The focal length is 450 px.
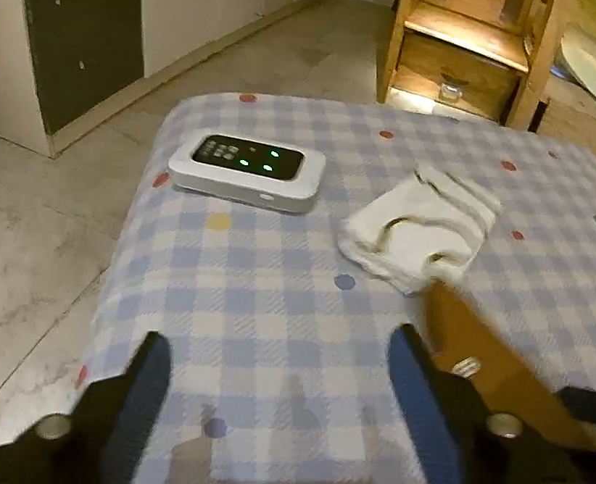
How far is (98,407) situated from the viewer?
8.1cm

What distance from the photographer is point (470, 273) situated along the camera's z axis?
256 millimetres

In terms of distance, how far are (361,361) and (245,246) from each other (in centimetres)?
9.1

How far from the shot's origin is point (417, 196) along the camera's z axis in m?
0.28

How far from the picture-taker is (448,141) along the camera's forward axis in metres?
0.37

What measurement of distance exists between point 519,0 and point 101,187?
1.46 m

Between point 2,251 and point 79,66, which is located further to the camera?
point 79,66

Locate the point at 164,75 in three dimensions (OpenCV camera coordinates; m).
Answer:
(-0.406, -0.508, 1.256)

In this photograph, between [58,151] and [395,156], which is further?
[58,151]

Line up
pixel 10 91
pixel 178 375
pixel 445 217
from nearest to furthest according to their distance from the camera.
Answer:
pixel 178 375 → pixel 445 217 → pixel 10 91

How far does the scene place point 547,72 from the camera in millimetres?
1086

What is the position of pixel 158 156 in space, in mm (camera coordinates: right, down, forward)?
(-105, -64, 322)

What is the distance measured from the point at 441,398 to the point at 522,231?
25.2 centimetres

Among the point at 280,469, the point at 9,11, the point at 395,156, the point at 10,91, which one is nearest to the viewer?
the point at 280,469

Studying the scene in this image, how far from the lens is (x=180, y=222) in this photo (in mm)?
257

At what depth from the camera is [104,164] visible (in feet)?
3.18

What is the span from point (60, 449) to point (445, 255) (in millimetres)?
226

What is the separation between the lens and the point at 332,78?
1464 mm

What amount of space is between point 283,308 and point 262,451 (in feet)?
0.25

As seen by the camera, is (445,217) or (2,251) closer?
(445,217)

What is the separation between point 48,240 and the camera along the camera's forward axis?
0.78 m

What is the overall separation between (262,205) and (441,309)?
126mm

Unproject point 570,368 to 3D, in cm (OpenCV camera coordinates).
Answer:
(15.3, 7.1, 21.1)
